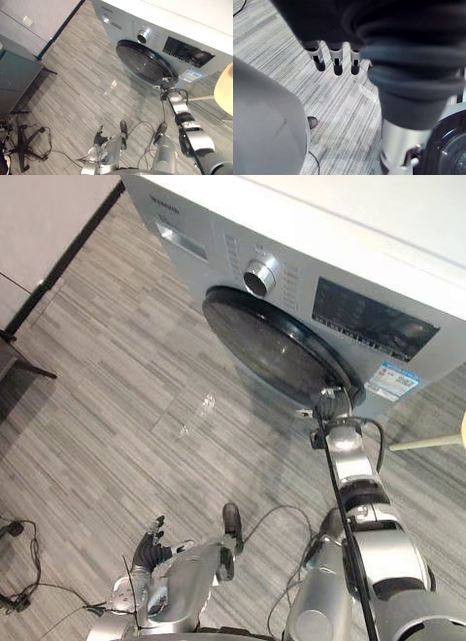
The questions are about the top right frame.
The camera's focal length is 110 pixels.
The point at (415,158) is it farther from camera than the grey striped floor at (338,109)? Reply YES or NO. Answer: NO
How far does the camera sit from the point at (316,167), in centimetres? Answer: 50.8 centimetres
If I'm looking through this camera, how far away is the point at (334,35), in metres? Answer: 0.058 metres
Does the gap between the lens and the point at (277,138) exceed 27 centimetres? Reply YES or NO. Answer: NO
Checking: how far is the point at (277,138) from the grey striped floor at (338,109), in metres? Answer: 0.500 metres
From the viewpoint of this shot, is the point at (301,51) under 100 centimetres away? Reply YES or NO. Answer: YES
